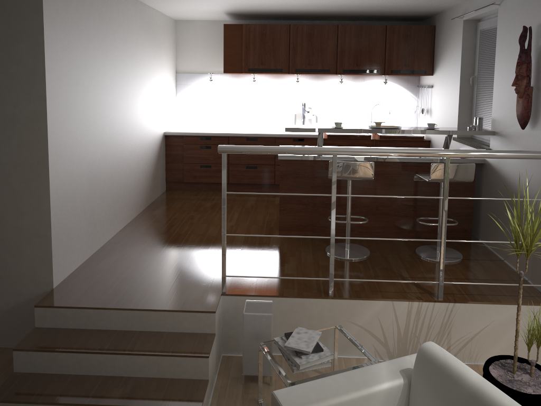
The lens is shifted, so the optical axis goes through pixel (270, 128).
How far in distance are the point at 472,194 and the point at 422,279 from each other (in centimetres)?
126

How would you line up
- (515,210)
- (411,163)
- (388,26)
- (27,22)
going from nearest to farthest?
(515,210), (27,22), (411,163), (388,26)

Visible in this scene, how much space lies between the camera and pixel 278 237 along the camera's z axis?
443 centimetres

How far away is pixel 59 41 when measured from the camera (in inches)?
131

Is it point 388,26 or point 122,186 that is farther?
point 388,26

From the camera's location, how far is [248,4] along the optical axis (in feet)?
17.2

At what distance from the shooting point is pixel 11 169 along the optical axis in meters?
3.22

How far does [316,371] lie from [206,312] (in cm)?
85

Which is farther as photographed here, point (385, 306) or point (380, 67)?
point (380, 67)

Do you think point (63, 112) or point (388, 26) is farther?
point (388, 26)

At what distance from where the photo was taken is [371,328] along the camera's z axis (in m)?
3.23

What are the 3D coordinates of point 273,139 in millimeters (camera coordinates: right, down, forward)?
(38, 137, 6115)

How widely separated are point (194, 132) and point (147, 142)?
2.74ft

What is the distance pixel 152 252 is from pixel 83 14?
207 cm

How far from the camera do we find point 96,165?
3999 mm

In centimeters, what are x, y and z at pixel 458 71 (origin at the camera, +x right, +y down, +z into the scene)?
(206, -63, 507)

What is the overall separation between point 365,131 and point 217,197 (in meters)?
2.45

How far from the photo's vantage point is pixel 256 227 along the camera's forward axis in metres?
4.73

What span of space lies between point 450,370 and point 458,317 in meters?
1.35

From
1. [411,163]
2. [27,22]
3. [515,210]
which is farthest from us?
[411,163]

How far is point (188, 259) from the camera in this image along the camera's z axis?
3.87 metres

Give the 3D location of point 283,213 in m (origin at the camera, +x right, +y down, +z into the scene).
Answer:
(0.13, 0.82, 4.48)

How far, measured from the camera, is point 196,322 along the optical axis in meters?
3.02
